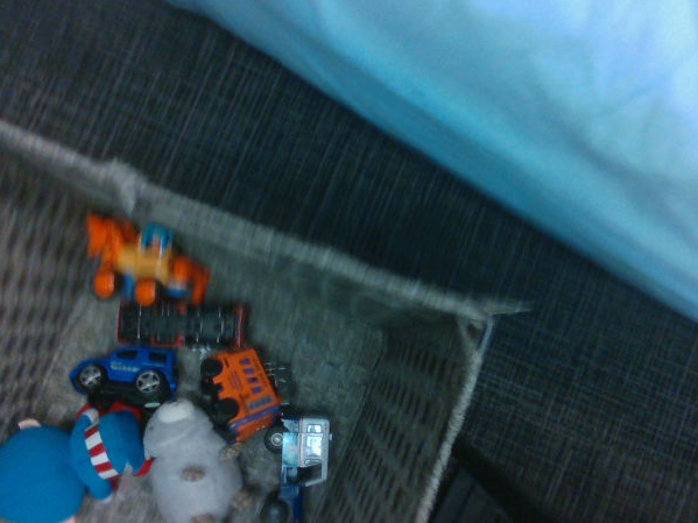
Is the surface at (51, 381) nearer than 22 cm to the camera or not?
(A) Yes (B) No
B
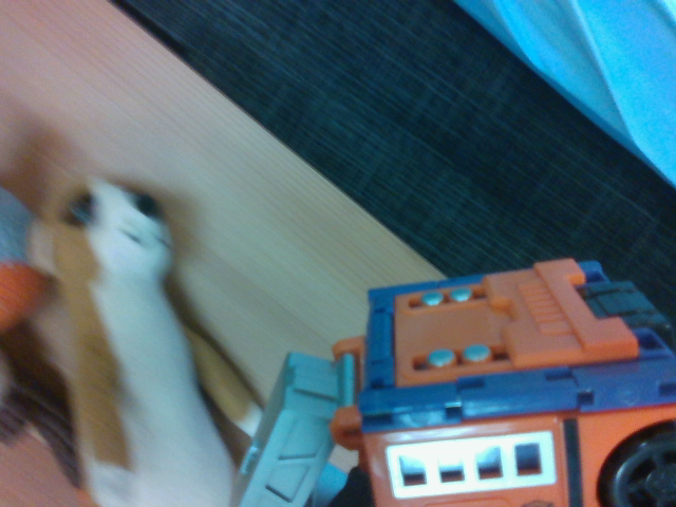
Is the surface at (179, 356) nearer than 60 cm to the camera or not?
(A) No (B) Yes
B
